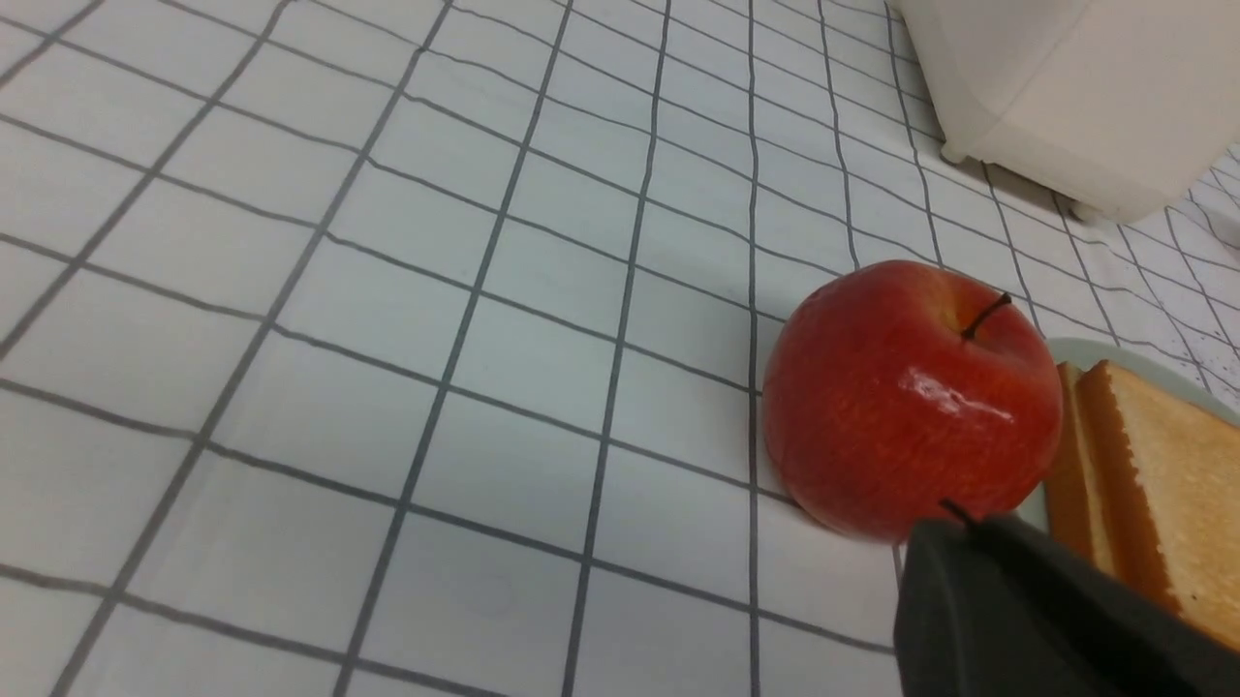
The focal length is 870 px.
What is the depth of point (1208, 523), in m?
0.278
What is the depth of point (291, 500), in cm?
19.7
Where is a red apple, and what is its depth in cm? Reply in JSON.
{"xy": [910, 398], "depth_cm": 21.4}
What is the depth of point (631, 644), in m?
0.207
